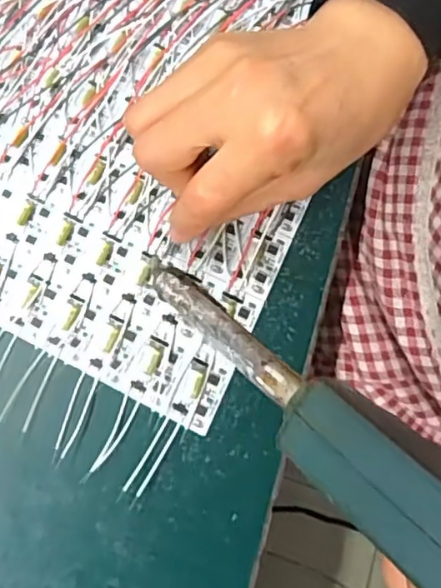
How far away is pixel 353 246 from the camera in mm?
383

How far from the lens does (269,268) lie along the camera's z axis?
302 millimetres

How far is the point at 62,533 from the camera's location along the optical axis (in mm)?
288

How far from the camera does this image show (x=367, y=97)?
0.233m

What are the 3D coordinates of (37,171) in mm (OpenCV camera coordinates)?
(-96, -65, 287)

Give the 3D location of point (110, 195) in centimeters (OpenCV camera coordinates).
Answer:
(-5.7, -5.3, 29.1)

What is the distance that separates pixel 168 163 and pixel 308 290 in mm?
108

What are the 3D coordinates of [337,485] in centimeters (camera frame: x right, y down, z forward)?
(3.1, 5.1, 19.1)

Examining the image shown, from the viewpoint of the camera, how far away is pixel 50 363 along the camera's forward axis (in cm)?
28.6

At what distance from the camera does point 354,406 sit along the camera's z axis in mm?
195

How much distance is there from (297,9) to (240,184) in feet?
0.452

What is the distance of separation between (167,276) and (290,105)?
89 millimetres

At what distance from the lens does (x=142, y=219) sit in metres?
0.293

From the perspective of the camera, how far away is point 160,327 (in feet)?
0.969

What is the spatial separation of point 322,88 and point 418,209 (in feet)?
0.459

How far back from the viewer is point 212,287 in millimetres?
299
